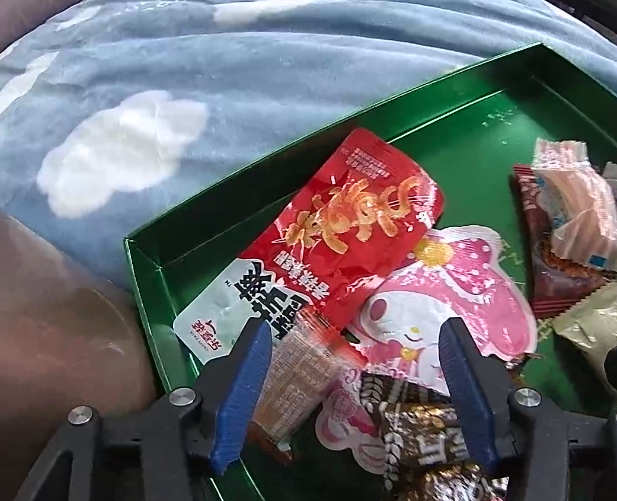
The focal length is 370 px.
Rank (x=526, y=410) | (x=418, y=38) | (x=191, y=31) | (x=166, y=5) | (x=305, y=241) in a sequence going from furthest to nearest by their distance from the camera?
1. (x=166, y=5)
2. (x=191, y=31)
3. (x=418, y=38)
4. (x=305, y=241)
5. (x=526, y=410)

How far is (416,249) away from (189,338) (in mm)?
114

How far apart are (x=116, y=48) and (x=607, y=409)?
1.775ft

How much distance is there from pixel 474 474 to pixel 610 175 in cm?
15.7

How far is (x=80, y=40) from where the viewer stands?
1.345 feet

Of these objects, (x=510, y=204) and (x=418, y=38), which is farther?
(x=418, y=38)

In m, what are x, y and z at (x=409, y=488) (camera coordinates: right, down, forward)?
(0.029, 0.076, 0.094)

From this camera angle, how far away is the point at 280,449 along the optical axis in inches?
5.15

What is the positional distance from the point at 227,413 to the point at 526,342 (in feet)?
0.407

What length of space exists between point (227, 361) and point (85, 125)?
282 millimetres

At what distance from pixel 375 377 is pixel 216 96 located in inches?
8.72

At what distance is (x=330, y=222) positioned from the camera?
0.555 ft

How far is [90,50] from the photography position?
0.367 meters

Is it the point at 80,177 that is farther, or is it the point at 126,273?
the point at 80,177

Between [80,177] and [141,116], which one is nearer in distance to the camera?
[80,177]

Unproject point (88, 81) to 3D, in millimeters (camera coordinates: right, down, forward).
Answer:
(-250, -179, 317)

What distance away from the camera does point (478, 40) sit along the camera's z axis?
0.776ft

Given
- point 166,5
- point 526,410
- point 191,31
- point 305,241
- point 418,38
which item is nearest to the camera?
point 526,410

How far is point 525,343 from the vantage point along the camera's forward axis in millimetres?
132

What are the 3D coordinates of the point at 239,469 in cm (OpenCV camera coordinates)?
(-3.1, 9.0, 13.0)

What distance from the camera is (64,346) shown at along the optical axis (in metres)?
0.090

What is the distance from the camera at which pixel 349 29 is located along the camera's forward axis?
27.1cm

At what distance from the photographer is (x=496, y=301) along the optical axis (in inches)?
5.69
